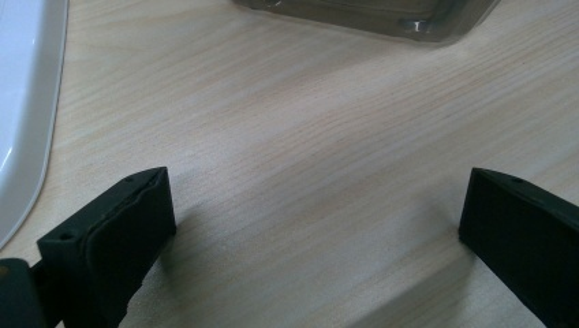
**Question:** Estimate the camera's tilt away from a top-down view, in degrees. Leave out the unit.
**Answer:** 24

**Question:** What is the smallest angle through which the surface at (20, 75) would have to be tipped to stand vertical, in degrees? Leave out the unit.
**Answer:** 89

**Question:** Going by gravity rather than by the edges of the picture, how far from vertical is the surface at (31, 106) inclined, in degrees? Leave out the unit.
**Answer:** 52

